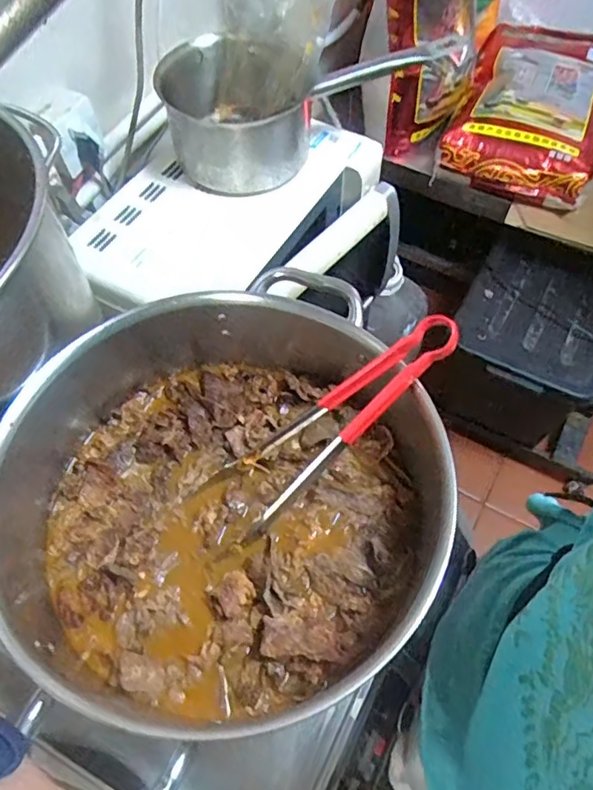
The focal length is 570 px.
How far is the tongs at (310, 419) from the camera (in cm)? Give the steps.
Endpoints: (201, 492), (429, 315)
True size ≈ 25.9 cm
Size in pixels = √((429 − 201)² + (492 − 315)²) = 289 px
Distance from the camera = focal length × true size ÷ size in pixels = 570 × 25.9 ÷ 289 = 51.1 cm
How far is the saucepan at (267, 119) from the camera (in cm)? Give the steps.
Endpoints: (155, 67), (469, 67)
True size ≈ 45.0 cm
Size in pixels = 469 − 155 = 314 px
Distance from the camera = focal length × true size ÷ size in pixels = 570 × 45.0 ÷ 314 = 81.7 cm
